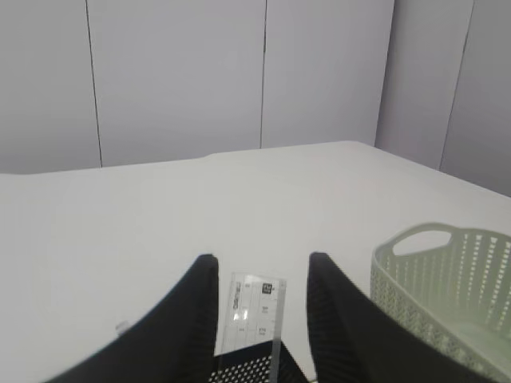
Input: Quick one: lateral offset from the jaws to the ruler located at (255, 315)?
Output: left by 0.003 m
Input: How far must you still advance to be level with the ruler located at (255, 315)?
A) 0.038 m
B) 0.054 m
Output: B)
